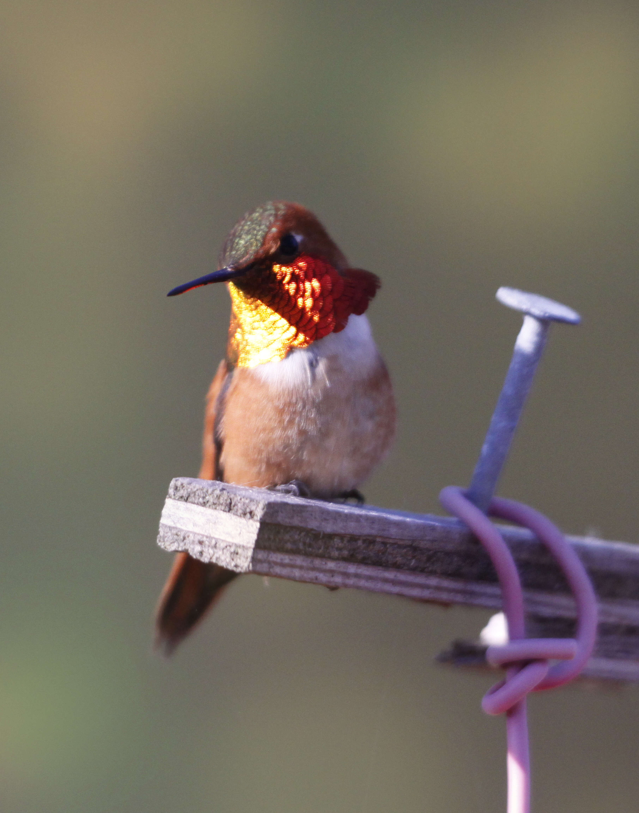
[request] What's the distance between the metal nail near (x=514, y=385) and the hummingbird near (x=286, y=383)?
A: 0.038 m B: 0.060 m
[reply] A
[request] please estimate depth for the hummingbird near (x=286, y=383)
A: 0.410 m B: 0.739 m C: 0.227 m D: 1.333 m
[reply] C
